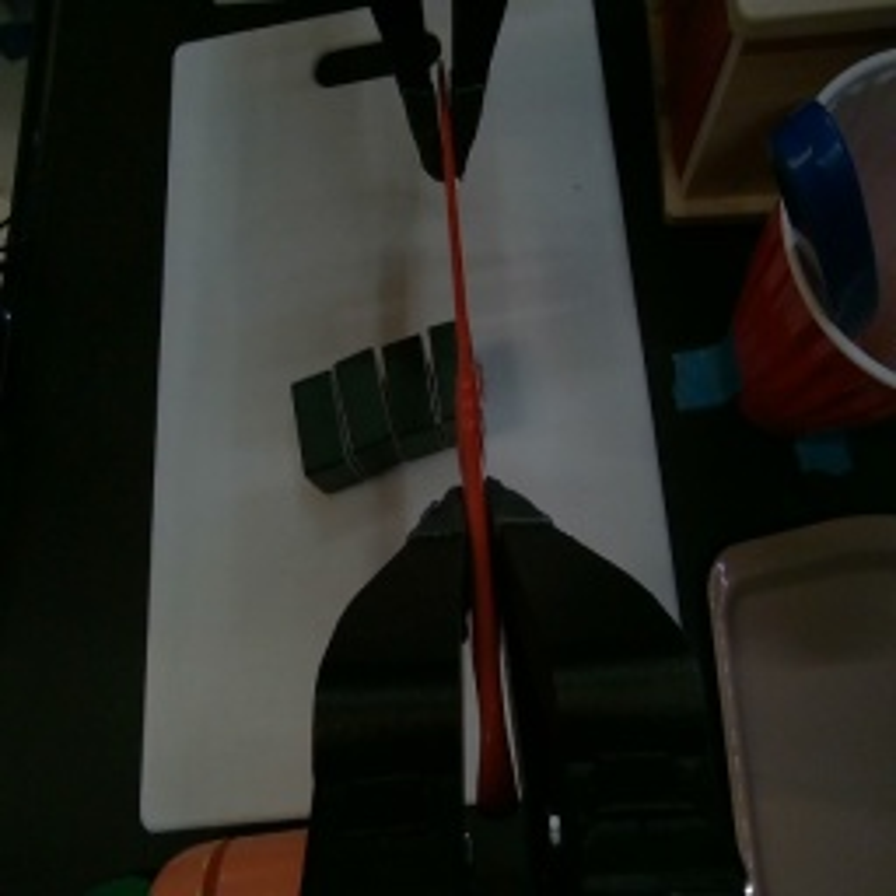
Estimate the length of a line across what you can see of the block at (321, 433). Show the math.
Actual size ≈ 2.1 cm
Opposite edges: (299, 440), (340, 429)
Apparent size = √((340 - 299)² + (440 - 429)²) = 42 px
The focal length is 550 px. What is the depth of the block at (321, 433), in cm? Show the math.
Depth = focal length · actual size / apparent size = 550 · 2.1 / 42 = 27.5 cm
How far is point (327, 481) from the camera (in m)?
0.276
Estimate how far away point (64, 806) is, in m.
0.277
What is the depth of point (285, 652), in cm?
27.9
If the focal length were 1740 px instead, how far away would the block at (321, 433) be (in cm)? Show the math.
Depth = focal length · actual size / apparent size = 1740 · 2.1 / 42 = 87.0 cm
